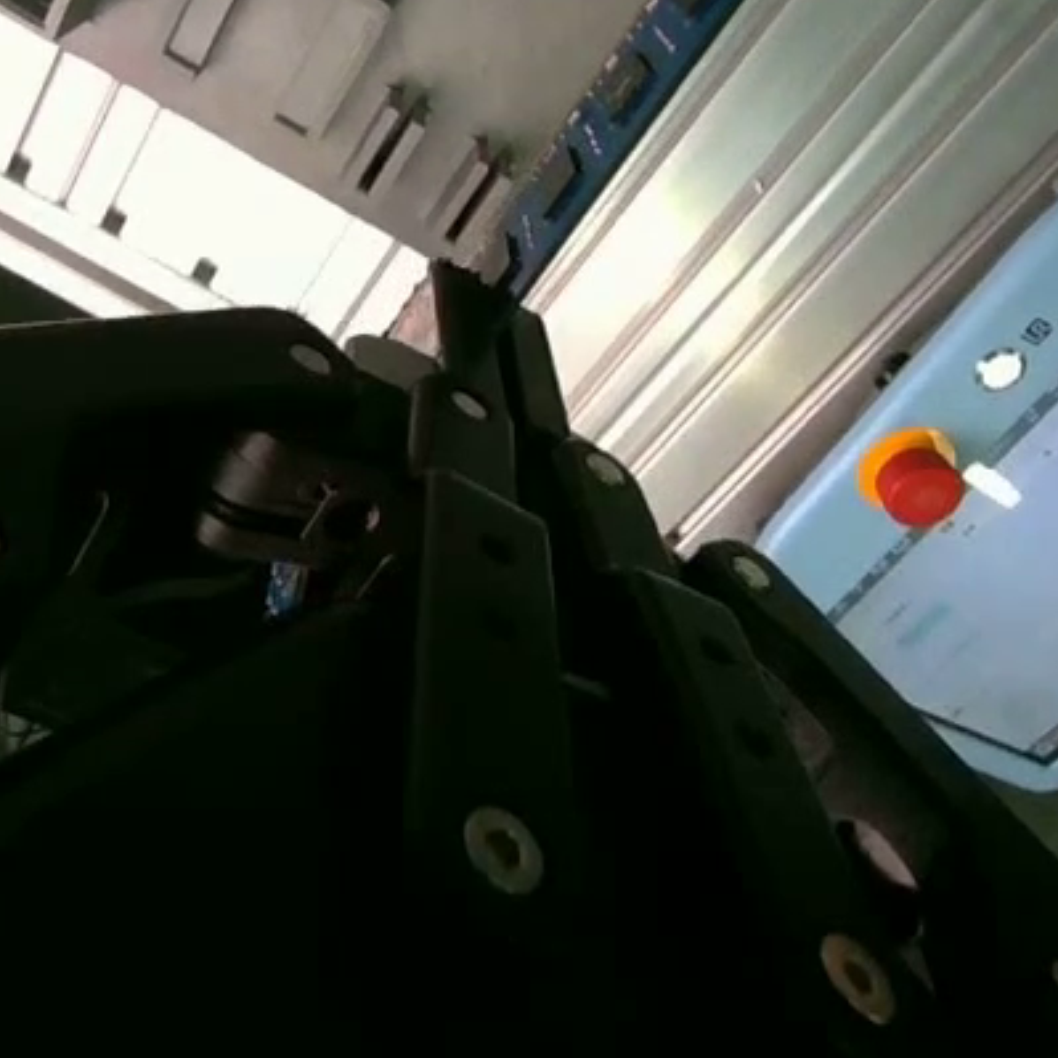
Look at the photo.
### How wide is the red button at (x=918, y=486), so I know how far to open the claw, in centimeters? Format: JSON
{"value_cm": 3.0}

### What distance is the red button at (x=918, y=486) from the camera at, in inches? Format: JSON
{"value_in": 15.0}

